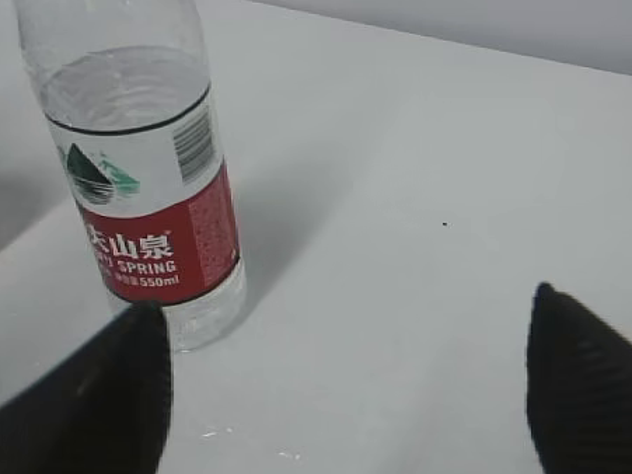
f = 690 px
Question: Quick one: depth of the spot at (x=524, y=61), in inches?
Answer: 20 in

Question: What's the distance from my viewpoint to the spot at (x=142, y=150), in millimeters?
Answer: 248 mm

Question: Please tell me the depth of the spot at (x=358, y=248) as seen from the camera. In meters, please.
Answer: 0.37 m

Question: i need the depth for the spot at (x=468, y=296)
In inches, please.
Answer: 13 in

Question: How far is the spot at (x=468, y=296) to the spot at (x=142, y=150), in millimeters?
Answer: 175 mm

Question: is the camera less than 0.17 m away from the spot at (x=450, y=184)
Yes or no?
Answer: no

